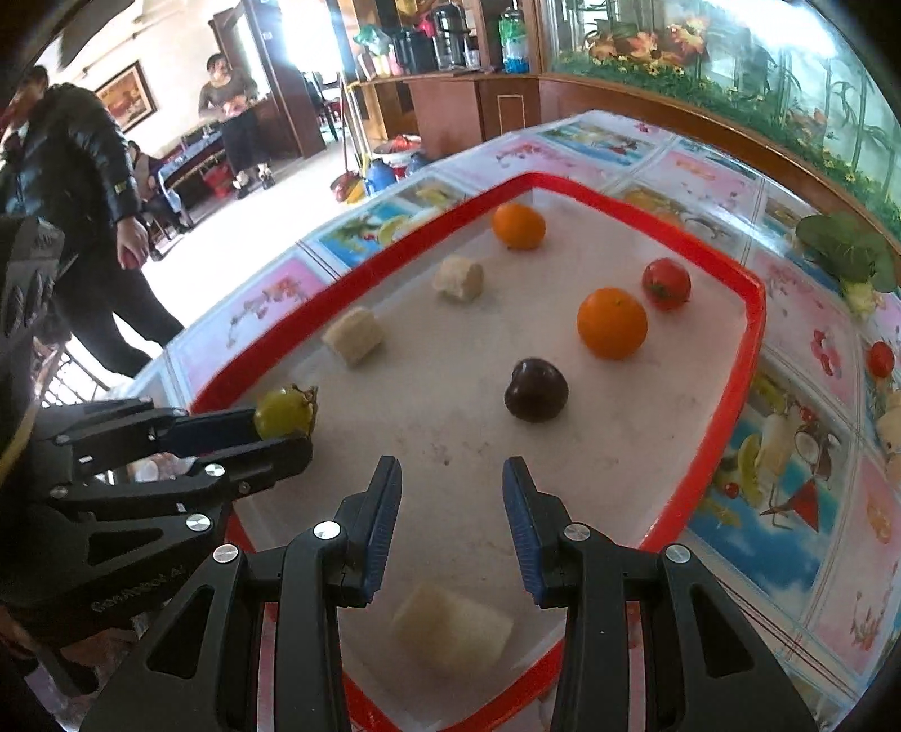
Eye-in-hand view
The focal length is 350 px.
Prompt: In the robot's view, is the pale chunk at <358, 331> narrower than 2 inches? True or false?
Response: True

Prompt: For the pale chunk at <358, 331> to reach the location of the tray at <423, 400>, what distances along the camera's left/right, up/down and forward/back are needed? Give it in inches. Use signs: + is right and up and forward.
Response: +1.3, -1.3, -0.3

